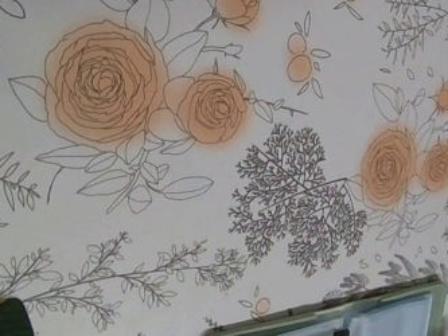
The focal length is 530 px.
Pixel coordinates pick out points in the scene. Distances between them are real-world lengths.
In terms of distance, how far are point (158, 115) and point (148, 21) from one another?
1.24 inches

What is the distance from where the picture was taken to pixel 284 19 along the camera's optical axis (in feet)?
0.664

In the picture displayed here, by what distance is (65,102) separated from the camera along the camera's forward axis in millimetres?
166

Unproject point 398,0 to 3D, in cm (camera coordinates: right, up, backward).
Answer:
(8.2, 7.8, -23.4)

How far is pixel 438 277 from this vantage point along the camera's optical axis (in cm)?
29.8

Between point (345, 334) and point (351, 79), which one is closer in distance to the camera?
point (351, 79)

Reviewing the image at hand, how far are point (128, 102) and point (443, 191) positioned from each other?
0.191 metres

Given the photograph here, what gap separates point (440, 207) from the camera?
11.22 inches

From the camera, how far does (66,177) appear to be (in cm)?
17.2

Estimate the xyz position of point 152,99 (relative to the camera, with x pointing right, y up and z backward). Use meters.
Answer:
(-0.024, 0.023, -0.181)

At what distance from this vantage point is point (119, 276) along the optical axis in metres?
0.190

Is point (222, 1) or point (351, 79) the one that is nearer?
point (222, 1)

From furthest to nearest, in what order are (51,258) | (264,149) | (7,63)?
1. (264,149)
2. (51,258)
3. (7,63)

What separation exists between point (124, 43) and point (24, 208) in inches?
2.36

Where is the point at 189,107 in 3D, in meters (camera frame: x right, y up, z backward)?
(-0.012, 0.022, -0.189)

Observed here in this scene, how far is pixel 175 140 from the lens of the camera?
0.189 meters

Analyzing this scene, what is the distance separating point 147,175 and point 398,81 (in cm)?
13.3

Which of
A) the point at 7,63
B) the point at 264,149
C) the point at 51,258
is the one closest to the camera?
the point at 7,63

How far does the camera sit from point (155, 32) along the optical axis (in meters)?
0.176

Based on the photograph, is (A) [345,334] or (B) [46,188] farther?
(A) [345,334]

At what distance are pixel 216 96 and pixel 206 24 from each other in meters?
0.026

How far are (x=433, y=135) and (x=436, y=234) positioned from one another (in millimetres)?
59

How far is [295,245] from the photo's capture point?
0.231 meters
